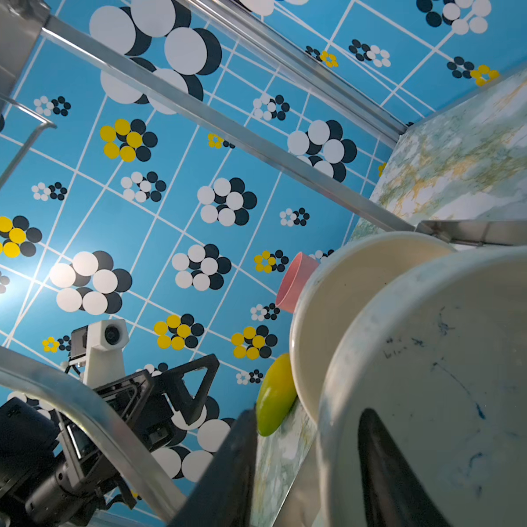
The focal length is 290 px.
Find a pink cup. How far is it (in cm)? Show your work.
Position in the image: (304, 264)
Opposite edges: (280, 308), (308, 257)
Apparent span = √((308 - 280)² + (308 - 257)²) = 58 px
True span ≈ 7.3 cm
Distance = focal length · true span / apparent span = 290 · 7.3 / 58 = 36.5 cm
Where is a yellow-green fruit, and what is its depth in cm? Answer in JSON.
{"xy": [278, 394], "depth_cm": 45.4}
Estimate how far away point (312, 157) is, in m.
0.632
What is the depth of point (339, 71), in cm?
56.1
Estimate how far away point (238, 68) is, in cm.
58.8
